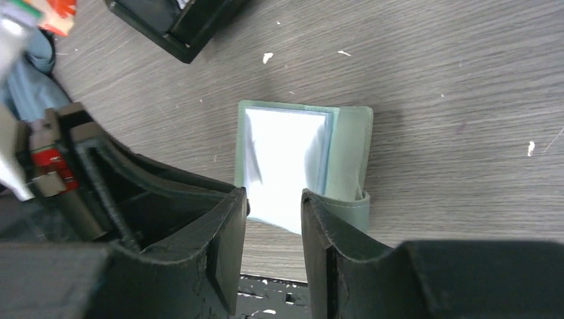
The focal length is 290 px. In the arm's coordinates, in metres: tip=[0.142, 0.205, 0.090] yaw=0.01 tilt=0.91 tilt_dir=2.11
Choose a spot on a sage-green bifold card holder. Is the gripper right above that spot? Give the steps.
Sage-green bifold card holder: pixel (302, 142)
Where the gripper would land: (329, 176)
Offset right in the image ≈ -0.024 m
Offset up in the image ≈ 0.024 m
Image right, in the arm's axes = (cos(yaw), sin(yaw)) = (cos(0.01), sin(0.01)) = (1.000, 0.010)
Image up, in the arm's axes = (-sin(yaw), cos(yaw)) = (-0.010, 1.000)
Move = offset right × image right + offset up × image up = -0.024 × (1.000, 0.010) + 0.024 × (-0.010, 1.000) = (-0.024, 0.024) m
Goal = tip + move = (0.142, 0.205) + (-0.024, 0.024) = (0.118, 0.229) m
Distance to move = √((-0.024)² + 0.024²) = 0.034 m
Lined up (within 0.02 m)? 0.034 ≥ 0.02, so no
